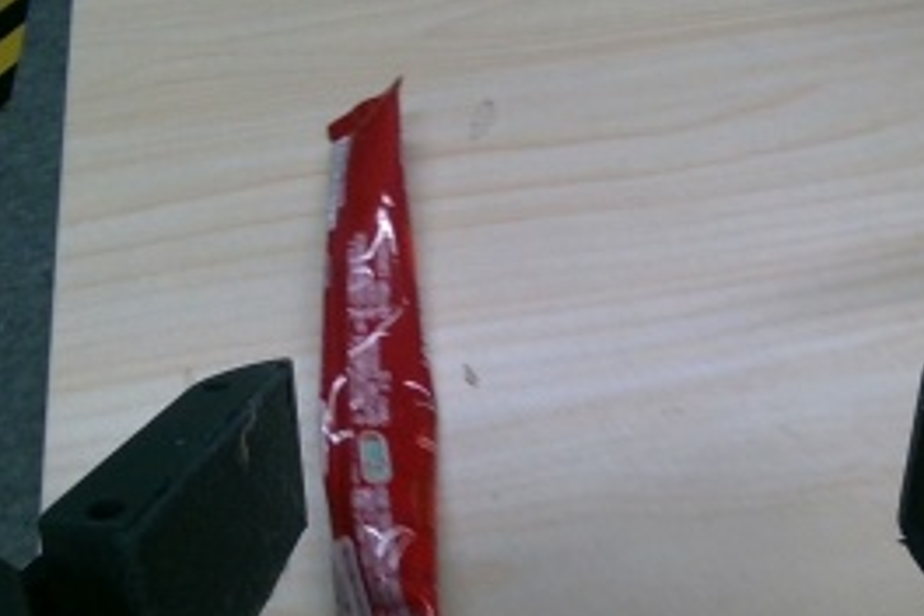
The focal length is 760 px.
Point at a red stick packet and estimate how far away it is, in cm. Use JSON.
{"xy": [379, 376], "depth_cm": 16.2}
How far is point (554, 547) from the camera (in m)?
0.152
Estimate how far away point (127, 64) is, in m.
0.218
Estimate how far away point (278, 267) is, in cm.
18.4
